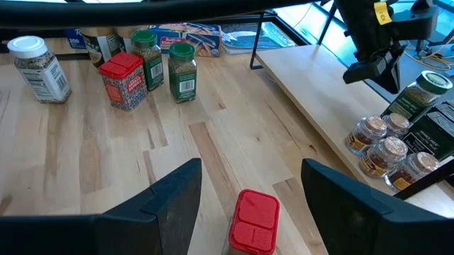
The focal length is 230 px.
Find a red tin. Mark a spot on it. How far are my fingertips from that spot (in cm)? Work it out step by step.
Where the fingertips would meet: pixel (254, 167), depth: about 10.9 cm
Red tin: pixel (255, 219), depth: about 24.2 cm
Forward = object depth - fingertip depth = 24.2 - 10.9 = 13.3 cm
Right of the fingertips: about 1.4 cm
Down from the fingertips: about 7.8 cm
Distance = sqrt(forward^2 + right^2 + down^2) = sqrt(13.3^2 + 1.4^2 + 7.8^2) = 15.5 cm
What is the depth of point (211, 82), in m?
0.514
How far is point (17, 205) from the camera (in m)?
0.294
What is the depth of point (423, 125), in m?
0.336
